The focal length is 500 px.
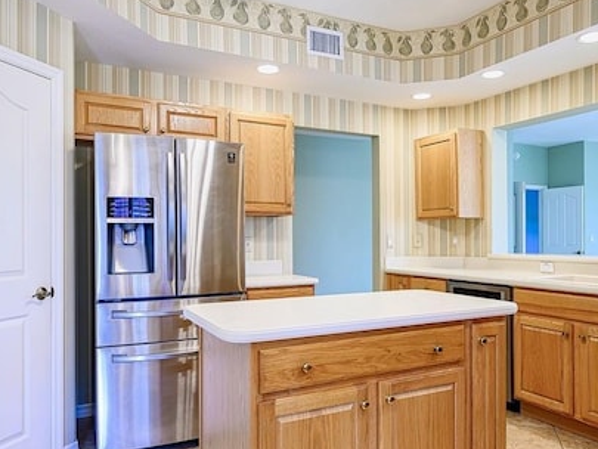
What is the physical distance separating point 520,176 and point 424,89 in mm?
4249

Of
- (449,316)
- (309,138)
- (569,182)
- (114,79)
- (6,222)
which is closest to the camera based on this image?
(449,316)

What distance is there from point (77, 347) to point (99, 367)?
2.76ft

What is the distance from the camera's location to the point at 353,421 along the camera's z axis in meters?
1.68

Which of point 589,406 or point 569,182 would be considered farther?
point 569,182

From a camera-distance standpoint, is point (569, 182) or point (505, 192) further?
point (569, 182)

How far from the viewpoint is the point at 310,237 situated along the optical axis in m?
5.55

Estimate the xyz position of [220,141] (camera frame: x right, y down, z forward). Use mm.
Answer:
(-515, -553, 3347)

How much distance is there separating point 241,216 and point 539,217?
6.24 m

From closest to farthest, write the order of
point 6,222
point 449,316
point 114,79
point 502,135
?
1. point 449,316
2. point 6,222
3. point 114,79
4. point 502,135

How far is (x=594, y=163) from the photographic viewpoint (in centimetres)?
724

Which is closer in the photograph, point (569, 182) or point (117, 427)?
point (117, 427)

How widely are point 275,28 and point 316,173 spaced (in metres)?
2.34

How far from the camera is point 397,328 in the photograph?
179 centimetres

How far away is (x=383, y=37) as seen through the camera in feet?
12.3

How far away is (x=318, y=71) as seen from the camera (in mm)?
3577

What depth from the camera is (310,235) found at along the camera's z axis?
554 cm

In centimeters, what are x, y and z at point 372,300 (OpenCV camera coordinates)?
(33, 33, 218)

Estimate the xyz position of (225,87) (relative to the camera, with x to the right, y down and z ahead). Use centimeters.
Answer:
(-56, -105, 388)

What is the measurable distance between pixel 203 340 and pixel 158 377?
3.44ft

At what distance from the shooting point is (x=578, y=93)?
3.41 metres

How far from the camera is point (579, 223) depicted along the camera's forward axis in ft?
23.3

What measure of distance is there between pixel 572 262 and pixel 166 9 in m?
3.21
